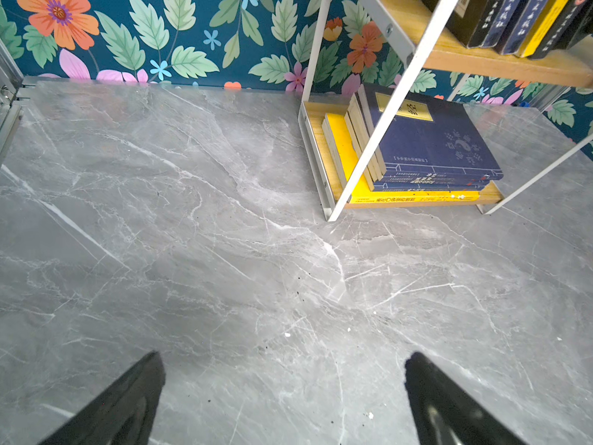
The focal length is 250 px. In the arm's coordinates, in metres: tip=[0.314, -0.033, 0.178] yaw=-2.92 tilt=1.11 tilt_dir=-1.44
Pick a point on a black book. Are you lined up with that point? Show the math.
Black book: at (471, 19)
Spot straight below the gripper: (255, 396)
Offset right in the image ≈ 0.125 m
Offset up in the image ≈ 0.204 m
Image right, in the arm's axes = (cos(yaw), sin(yaw)) = (cos(-2.92), sin(-2.92)) = (-0.976, -0.220)
Image up, in the arm's axes = (-sin(yaw), cos(yaw)) = (0.220, -0.976)
Move = offset right × image right + offset up × image up = 0.125 × (-0.976, -0.220) + 0.204 × (0.220, -0.976) = (-0.077, -0.227) m
New position = tip + move = (0.314, -0.033) + (-0.077, -0.227) = (0.237, -0.260) m
Distance to move = √((-0.077)² + (-0.227)²) = 0.240 m
Lined up (within 0.02 m)? 0.240 ≥ 0.02, so no
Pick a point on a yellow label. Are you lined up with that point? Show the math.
Yellow label: at (415, 110)
Spot straight below the gripper: (255, 396)
Offset right in the image ≈ 0.195 m
Offset up in the image ≈ 0.315 m
Image right, in the arm's axes = (cos(yaw), sin(yaw)) = (cos(-2.92), sin(-2.92)) = (-0.976, -0.220)
Image up, in the arm's axes = (-sin(yaw), cos(yaw)) = (0.220, -0.976)
Move = offset right × image right + offset up × image up = 0.195 × (-0.976, -0.220) + 0.315 × (0.220, -0.976) = (-0.121, -0.350) m
New position = tip + move = (0.314, -0.033) + (-0.121, -0.350) = (0.193, -0.383) m
Distance to move = √((-0.121)² + (-0.350)²) = 0.370 m
Lined up (within 0.02 m)? 0.370 ≥ 0.02, so no
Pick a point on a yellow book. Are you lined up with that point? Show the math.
Yellow book: at (338, 138)
Spot straight below the gripper: (255, 396)
Offset right in the image ≈ 0.091 m
Offset up in the image ≈ 0.284 m
Image right, in the arm's axes = (cos(yaw), sin(yaw)) = (cos(-2.92), sin(-2.92)) = (-0.976, -0.220)
Image up, in the arm's axes = (-sin(yaw), cos(yaw)) = (0.220, -0.976)
Move = offset right × image right + offset up × image up = 0.091 × (-0.976, -0.220) + 0.284 × (0.220, -0.976) = (-0.026, -0.297) m
New position = tip + move = (0.314, -0.033) + (-0.026, -0.297) = (0.288, -0.330) m
Distance to move = √((-0.026)² + (-0.297)²) = 0.298 m
Lined up (within 0.02 m)? 0.298 ≥ 0.02, so no
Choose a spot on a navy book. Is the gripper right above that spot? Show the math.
Navy book: at (432, 142)
Spot straight below the gripper: (255, 396)
Offset right in the image ≈ 0.209 m
Offset up in the image ≈ 0.263 m
Image right, in the arm's axes = (cos(yaw), sin(yaw)) = (cos(-2.92), sin(-2.92)) = (-0.976, -0.220)
Image up, in the arm's axes = (-sin(yaw), cos(yaw)) = (0.220, -0.976)
Move = offset right × image right + offset up × image up = 0.209 × (-0.976, -0.220) + 0.263 × (0.220, -0.976) = (-0.146, -0.303) m
New position = tip + move = (0.314, -0.033) + (-0.146, -0.303) = (0.168, -0.336) m
Distance to move = √((-0.146)² + (-0.303)²) = 0.336 m
Lined up (within 0.02 m)? 0.336 ≥ 0.02, so no
